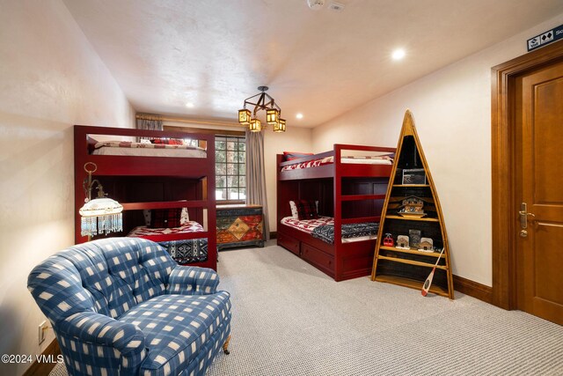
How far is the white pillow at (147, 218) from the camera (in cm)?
345.9
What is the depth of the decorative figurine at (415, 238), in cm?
274.8
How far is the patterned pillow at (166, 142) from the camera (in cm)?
235.5
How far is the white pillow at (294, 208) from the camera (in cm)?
435.5
